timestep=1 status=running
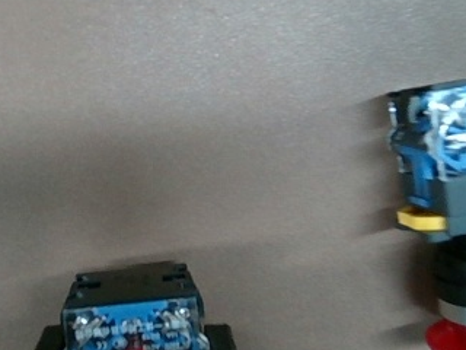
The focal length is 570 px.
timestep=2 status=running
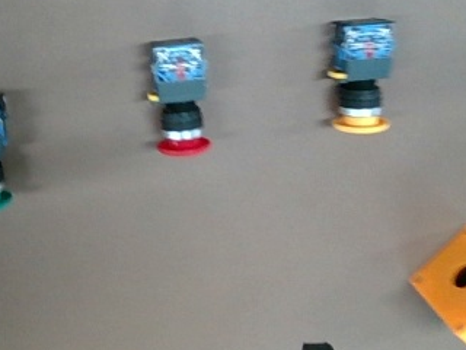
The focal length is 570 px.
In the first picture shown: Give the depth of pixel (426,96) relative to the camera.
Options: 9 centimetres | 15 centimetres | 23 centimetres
15 centimetres
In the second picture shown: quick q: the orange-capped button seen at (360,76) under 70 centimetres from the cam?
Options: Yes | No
Yes
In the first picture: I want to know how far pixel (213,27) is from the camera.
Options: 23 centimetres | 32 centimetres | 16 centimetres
16 centimetres
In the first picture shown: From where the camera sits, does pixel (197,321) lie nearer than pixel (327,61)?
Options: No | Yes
Yes
